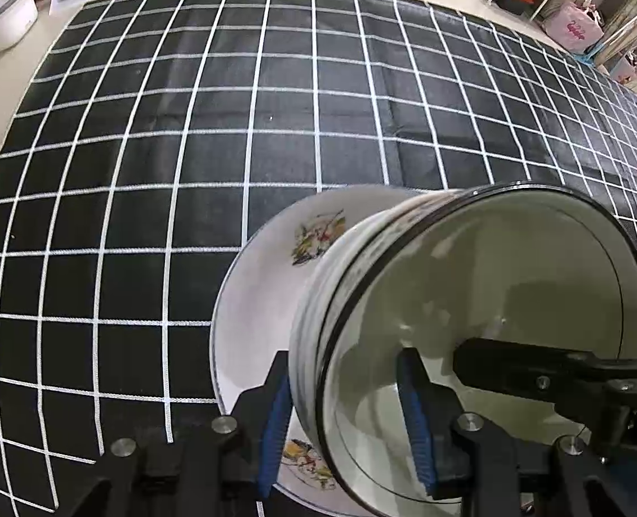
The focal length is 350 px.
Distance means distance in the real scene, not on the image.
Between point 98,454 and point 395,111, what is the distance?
347mm

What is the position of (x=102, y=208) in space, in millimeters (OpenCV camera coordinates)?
(-156, -36, 211)

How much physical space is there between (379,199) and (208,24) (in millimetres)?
270

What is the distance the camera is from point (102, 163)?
8.70 inches

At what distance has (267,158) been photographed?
242mm

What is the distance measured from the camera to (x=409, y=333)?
0.119 meters

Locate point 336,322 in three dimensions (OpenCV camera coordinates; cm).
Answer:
(0.4, 1.5, 8.0)

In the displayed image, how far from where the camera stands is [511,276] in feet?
0.367

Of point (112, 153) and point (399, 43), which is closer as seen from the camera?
point (112, 153)

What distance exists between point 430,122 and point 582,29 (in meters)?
1.848

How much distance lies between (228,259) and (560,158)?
356 mm

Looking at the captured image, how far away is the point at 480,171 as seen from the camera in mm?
272

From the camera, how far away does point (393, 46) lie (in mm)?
307

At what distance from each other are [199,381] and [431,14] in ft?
1.540

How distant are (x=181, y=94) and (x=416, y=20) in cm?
28.9

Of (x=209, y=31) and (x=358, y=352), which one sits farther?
(x=209, y=31)

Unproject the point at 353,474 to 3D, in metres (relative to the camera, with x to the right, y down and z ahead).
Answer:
(0.010, 0.070, 0.095)

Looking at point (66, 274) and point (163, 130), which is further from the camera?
point (163, 130)

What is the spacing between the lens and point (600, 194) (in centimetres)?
30.3

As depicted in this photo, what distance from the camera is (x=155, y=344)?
192 millimetres

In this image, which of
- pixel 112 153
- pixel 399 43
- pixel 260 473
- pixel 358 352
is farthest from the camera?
pixel 399 43

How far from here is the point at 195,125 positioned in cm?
24.2

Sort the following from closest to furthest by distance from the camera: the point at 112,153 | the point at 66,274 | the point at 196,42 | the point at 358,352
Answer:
the point at 358,352, the point at 66,274, the point at 112,153, the point at 196,42
